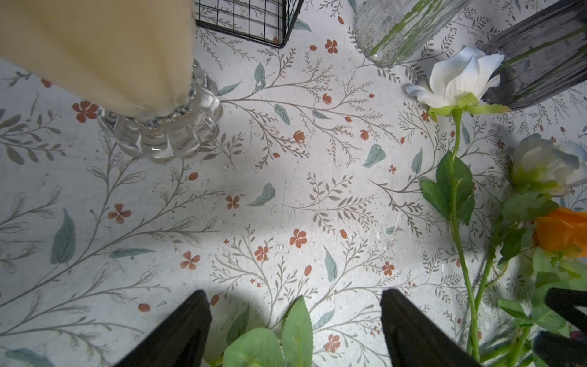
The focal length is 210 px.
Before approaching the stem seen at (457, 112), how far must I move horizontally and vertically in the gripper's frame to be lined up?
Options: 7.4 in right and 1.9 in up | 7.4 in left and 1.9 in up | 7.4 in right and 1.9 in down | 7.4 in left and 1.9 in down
7.4 in right and 1.9 in up

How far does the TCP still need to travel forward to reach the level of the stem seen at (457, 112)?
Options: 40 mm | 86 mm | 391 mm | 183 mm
183 mm

